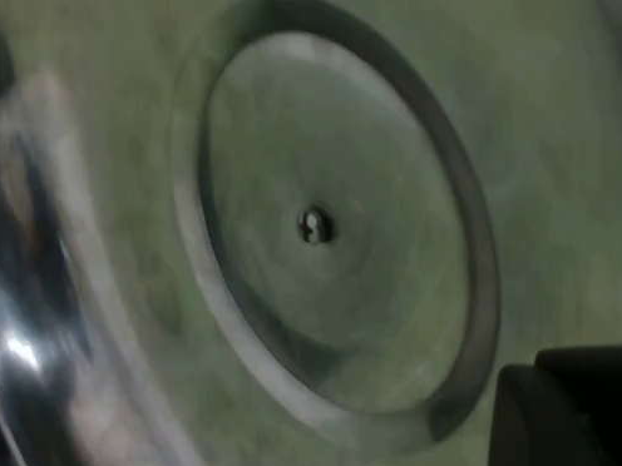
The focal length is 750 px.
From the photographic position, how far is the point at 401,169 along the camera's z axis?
161 mm

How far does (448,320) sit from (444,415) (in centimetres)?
2.0

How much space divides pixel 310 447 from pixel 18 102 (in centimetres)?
11.4

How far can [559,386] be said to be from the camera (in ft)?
0.339

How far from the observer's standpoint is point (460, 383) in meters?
0.157

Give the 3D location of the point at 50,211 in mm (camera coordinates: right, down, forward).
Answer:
(-70, -6, 201)

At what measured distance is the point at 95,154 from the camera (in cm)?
20.1

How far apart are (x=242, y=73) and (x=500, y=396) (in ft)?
0.343

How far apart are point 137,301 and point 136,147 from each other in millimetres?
43

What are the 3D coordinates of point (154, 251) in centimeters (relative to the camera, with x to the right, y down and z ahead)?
(-4.3, 0.5, 20.9)

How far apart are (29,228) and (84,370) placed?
0.041 m

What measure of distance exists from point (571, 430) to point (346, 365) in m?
0.093

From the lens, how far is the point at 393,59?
153 mm

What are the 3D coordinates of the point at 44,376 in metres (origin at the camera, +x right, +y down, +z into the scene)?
(-0.070, 0.038, 0.199)

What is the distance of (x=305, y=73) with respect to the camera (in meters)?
0.171

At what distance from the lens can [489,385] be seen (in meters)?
0.150

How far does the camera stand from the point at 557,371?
0.106 metres

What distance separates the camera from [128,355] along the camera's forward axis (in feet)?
0.683
